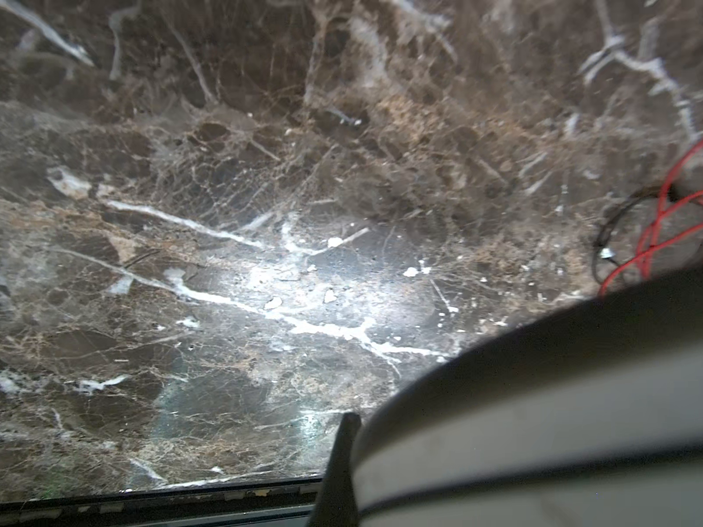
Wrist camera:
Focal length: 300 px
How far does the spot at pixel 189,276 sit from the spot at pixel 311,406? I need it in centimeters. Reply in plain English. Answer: Looks like 14 centimetres.
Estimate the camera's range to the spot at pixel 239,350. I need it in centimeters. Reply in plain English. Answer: The camera is 22 centimetres from the spot at pixel 239,350.
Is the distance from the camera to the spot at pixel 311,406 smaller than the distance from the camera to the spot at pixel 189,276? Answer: no
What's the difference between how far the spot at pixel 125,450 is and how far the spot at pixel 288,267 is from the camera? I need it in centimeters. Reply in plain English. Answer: I'd say 3 centimetres.
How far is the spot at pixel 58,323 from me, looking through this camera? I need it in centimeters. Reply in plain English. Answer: Somewhere near 18 centimetres.
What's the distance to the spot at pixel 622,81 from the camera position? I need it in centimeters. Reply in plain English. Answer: 20 centimetres.
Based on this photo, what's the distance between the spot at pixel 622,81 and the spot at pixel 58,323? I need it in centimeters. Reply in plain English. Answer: It comes to 39 centimetres.
